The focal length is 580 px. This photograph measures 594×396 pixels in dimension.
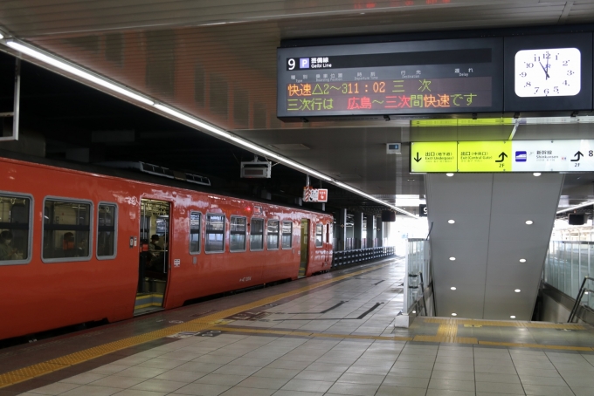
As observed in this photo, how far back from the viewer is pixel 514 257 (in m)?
14.3

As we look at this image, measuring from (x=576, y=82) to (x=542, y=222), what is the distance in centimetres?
894

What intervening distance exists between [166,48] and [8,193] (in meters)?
2.53

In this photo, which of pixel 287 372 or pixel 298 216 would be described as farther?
pixel 298 216

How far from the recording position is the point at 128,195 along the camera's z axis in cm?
902

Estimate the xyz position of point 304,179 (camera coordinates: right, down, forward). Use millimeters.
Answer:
(291, -736, 22609)

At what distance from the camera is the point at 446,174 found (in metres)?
12.4

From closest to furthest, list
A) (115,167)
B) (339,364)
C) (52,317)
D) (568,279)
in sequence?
(339,364), (52,317), (115,167), (568,279)

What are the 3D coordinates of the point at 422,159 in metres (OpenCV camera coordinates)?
(2.29, -0.71, 10.54)

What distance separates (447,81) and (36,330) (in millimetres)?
5721

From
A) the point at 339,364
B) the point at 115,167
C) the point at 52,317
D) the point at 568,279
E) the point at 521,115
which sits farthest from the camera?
the point at 568,279

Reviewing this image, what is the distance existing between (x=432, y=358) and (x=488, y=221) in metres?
7.70

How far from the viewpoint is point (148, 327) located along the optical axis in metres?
8.45

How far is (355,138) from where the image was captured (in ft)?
36.4

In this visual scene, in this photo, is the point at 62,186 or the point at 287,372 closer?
the point at 287,372

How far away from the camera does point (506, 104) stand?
5.08 meters

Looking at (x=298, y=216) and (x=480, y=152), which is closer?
(x=480, y=152)

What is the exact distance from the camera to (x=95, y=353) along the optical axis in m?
6.59

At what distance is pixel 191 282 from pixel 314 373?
5673 millimetres

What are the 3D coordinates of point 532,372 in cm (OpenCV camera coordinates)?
(241, 179, 590)

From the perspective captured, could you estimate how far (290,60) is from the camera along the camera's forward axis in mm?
5559

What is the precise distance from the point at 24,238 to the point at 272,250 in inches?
365

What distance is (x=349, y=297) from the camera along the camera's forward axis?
42.4 feet
